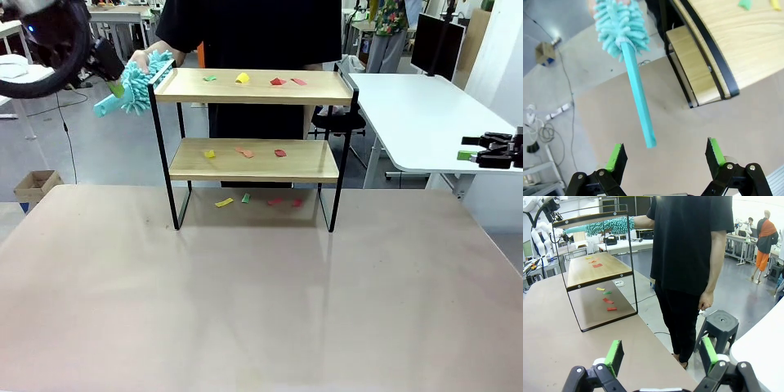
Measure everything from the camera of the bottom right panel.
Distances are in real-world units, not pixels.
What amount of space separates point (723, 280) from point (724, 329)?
1929mm

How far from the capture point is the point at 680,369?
0.322m

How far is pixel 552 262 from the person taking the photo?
1.993 metres

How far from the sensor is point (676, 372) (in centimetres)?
31.3

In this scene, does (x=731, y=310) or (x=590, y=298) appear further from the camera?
(x=731, y=310)

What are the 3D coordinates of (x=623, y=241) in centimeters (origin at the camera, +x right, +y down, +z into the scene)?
(-50.1, -93.4, 226.1)

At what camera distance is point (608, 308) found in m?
0.554

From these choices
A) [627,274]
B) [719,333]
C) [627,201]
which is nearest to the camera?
[627,274]

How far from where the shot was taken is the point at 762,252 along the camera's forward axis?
215.6 centimetres

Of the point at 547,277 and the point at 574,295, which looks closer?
the point at 574,295

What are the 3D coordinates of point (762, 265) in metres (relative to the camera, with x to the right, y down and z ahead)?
(2.083, -0.633, 2.217)

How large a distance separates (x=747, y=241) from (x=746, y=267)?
70.9 centimetres

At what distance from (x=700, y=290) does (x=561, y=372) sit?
60.3 centimetres

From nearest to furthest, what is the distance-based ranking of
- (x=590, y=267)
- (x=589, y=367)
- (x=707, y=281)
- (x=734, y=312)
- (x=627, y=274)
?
(x=589, y=367)
(x=627, y=274)
(x=590, y=267)
(x=707, y=281)
(x=734, y=312)

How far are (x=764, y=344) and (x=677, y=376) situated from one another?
0.953 ft

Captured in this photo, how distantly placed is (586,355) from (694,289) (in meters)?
0.491

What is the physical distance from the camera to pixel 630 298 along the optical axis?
2348 mm

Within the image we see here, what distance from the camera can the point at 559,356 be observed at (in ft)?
1.132

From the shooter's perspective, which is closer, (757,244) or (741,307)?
(741,307)

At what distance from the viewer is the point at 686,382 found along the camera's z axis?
0.948 ft

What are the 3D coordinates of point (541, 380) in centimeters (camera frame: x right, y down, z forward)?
(-30.1, 21.9, 26.2)

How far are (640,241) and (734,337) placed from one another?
70.75 inches

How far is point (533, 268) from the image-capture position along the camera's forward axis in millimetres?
1692
